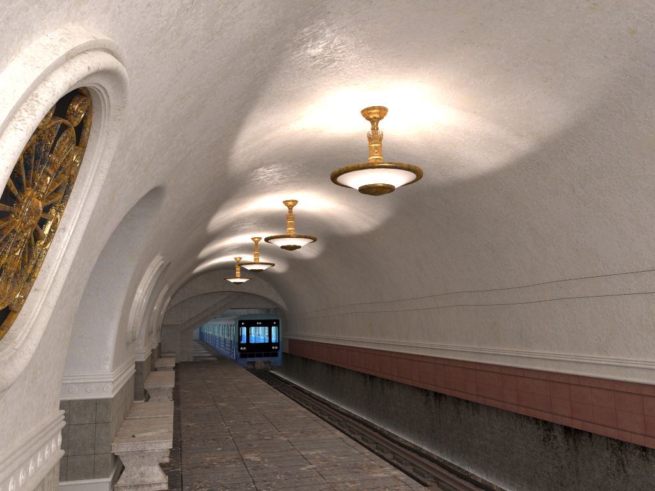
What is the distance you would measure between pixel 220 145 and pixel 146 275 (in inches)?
100

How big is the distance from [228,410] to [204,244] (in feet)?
13.0

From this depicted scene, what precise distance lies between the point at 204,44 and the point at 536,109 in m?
3.78

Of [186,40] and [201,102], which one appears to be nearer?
[186,40]

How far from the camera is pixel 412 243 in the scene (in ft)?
34.5

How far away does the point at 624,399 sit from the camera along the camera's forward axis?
21.2 feet

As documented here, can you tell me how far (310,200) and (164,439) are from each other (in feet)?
19.0

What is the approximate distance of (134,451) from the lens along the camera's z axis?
586cm

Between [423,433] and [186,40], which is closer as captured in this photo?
[186,40]

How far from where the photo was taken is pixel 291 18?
139 inches

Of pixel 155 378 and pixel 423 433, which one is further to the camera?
pixel 155 378

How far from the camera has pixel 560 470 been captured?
7.67 m

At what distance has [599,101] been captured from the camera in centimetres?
504

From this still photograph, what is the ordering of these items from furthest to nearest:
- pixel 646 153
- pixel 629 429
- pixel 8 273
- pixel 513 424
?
pixel 513 424
pixel 629 429
pixel 646 153
pixel 8 273

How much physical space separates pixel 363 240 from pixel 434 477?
4.89m

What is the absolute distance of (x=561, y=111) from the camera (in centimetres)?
541

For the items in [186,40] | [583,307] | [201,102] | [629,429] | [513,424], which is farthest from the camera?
[513,424]

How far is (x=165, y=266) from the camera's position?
9994 mm

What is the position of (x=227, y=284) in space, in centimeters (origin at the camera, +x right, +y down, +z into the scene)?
(-434, 168, 2459)

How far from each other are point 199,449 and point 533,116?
5.98 m

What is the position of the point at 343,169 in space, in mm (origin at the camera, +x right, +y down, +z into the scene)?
(161, -780, 5841)

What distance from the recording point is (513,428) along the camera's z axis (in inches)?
344

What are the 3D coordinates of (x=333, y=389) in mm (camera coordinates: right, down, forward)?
(201, 4743, 18736)
